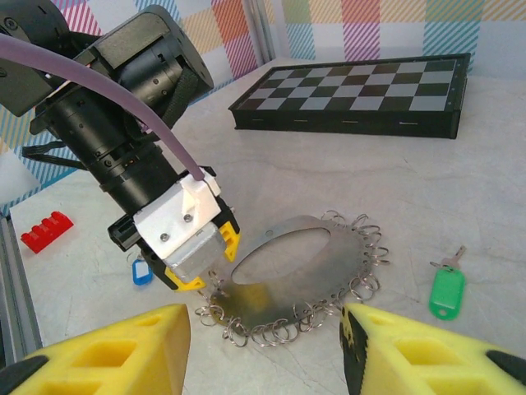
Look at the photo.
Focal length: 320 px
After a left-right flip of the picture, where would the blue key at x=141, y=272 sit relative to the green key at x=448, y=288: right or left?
Right

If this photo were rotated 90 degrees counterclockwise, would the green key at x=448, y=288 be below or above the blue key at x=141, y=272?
Above

